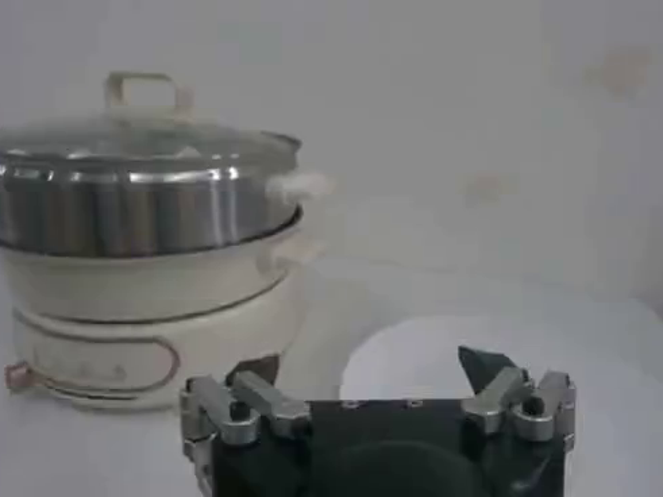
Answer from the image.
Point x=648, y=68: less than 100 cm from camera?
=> Yes
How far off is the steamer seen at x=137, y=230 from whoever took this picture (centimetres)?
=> 32.7 cm
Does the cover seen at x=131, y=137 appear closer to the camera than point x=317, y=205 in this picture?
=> Yes
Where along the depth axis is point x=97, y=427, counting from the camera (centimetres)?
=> 37.7 cm
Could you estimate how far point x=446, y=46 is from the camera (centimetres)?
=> 64.8 cm
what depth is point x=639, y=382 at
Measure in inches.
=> 17.0 in
